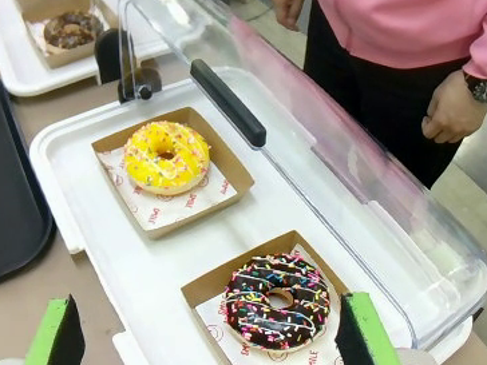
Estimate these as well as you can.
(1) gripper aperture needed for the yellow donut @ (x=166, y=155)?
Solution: 0.092m
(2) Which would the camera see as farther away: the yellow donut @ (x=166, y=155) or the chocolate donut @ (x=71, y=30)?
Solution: the chocolate donut
